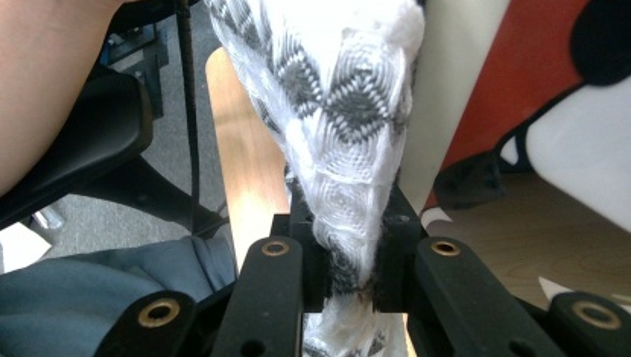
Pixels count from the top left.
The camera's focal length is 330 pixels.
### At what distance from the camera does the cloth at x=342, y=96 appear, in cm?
6.0 cm

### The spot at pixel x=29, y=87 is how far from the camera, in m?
0.224 m

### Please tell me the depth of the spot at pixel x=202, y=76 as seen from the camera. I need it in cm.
121.8 cm

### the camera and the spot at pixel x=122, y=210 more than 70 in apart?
No

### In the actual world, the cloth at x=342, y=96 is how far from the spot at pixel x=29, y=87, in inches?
10.4 in

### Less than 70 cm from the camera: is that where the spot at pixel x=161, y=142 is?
No

